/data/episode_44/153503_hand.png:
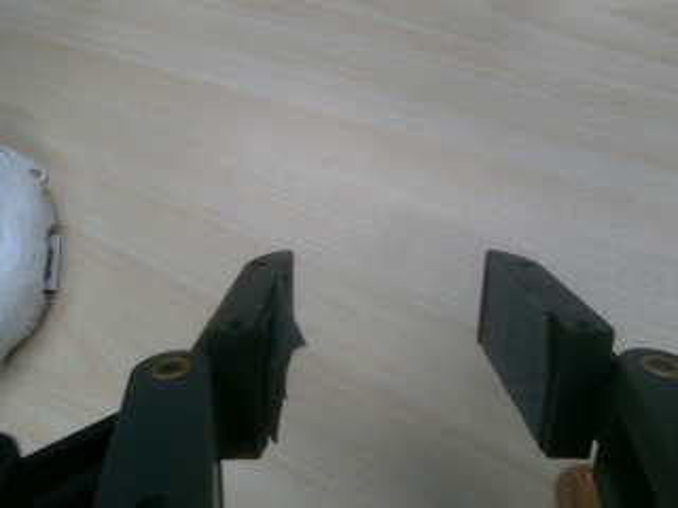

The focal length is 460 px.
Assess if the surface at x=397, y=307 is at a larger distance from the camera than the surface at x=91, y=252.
no
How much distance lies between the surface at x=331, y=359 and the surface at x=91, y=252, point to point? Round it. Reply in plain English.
I'd say 0.12 meters.
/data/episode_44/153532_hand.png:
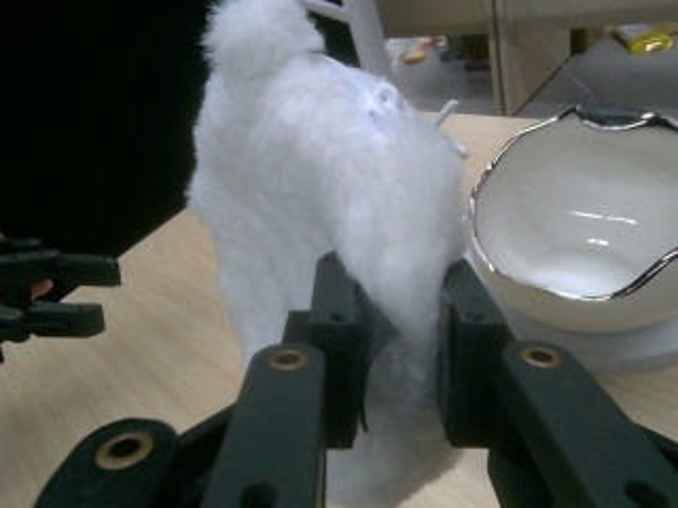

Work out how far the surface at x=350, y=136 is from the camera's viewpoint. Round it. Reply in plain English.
0.08 meters from the camera.
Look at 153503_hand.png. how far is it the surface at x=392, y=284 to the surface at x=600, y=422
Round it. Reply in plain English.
Roughly 0.09 meters.
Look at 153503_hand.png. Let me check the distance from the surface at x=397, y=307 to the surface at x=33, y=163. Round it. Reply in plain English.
It comes to 0.19 meters.
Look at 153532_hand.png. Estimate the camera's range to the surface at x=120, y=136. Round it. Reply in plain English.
0.81 meters or so.
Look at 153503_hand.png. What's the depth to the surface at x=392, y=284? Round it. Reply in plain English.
Estimated at 0.15 meters.
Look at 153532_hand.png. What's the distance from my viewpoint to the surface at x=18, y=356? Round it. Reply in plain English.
Its depth is about 0.45 meters.
